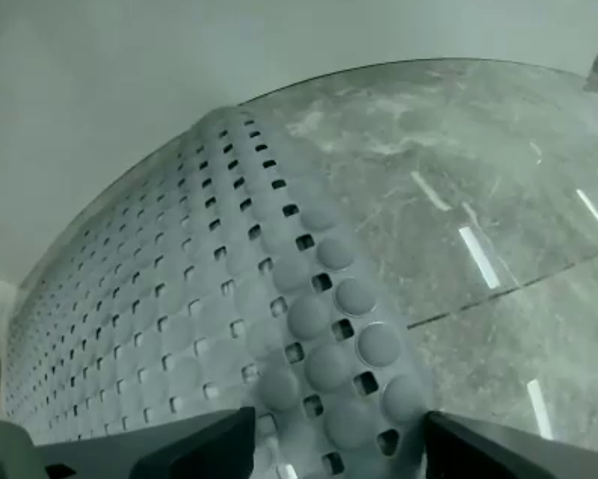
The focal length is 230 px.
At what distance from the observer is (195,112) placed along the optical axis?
0.303m

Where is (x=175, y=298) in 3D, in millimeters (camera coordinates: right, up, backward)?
(-69, -29, -118)

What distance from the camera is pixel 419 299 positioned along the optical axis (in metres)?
0.107

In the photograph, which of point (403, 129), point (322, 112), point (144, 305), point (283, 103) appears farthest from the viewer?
point (283, 103)

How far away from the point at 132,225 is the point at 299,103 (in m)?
0.204

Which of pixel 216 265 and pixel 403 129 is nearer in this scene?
pixel 216 265

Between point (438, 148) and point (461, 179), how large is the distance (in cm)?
3.6

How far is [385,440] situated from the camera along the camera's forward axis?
5.9 cm

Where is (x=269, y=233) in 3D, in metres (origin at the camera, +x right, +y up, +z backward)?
(-0.015, 0.003, -0.121)

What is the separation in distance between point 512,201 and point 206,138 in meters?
0.236

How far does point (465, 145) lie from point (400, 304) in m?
0.148

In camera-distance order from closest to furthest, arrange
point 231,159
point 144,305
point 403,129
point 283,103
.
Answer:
point 144,305, point 231,159, point 403,129, point 283,103

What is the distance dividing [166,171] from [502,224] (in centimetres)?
25.0

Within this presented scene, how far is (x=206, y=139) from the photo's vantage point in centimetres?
18.6

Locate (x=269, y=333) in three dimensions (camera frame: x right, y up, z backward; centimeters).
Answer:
(-1.4, -4.0, -9.5)

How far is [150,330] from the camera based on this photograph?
0.114m

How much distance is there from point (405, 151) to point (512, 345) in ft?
0.504

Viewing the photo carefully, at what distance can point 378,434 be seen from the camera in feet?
0.200

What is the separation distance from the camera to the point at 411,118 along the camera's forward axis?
0.189m

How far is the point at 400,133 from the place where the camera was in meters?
0.180

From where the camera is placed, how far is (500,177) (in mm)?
133

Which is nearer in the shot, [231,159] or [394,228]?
[394,228]

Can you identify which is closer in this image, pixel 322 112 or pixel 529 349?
pixel 529 349
